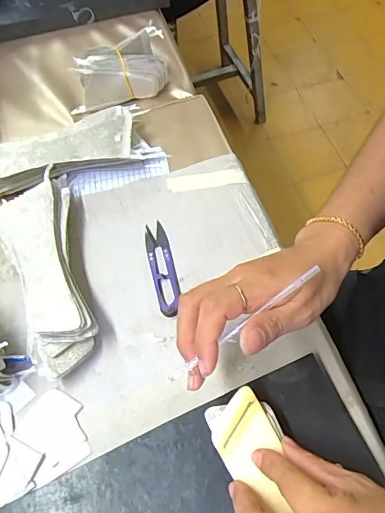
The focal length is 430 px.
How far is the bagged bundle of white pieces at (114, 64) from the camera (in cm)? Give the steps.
Opposite edges: (72, 113), (161, 29)
Real size ≈ 15.1 cm
Apparent size = √((161 − 72)² + (113 − 29)²) = 122 px
Depth = focal length × real size / apparent size = 430 × 15.1 / 122 = 53.2 cm
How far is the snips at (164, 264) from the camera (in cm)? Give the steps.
Opposite edges: (148, 225), (171, 318)
Real size ≈ 9.3 cm
Apparent size = √((171 − 148)² + (318 − 225)²) = 96 px
Depth = focal length × real size / apparent size = 430 × 9.3 / 96 = 41.7 cm
